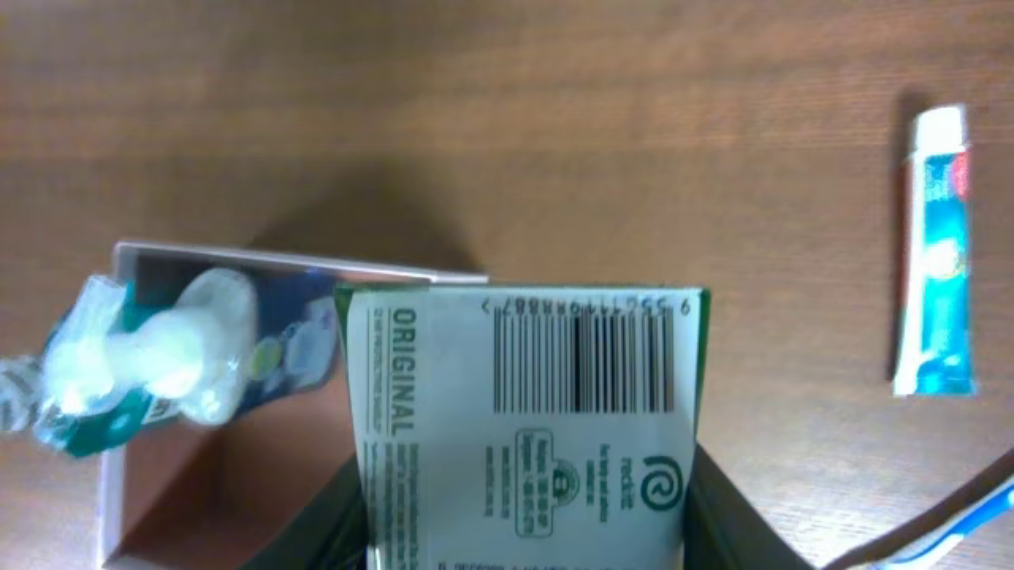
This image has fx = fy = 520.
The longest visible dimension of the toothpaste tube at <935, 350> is fifteen centimetres.
